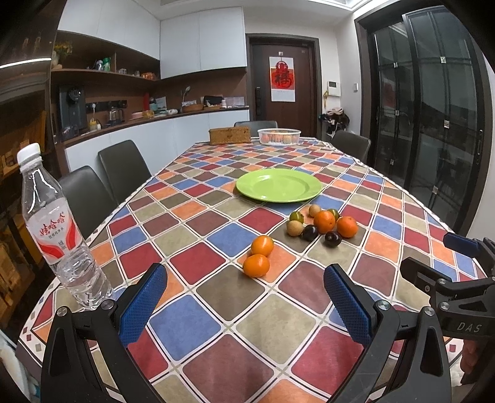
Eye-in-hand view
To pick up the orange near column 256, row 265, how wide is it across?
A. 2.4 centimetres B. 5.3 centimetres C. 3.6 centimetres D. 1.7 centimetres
C. 3.6 centimetres
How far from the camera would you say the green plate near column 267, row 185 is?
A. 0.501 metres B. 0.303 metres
A. 0.501 metres
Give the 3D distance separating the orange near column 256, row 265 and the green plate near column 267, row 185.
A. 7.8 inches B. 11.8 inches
B. 11.8 inches
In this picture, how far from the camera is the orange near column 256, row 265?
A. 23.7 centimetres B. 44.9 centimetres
A. 23.7 centimetres
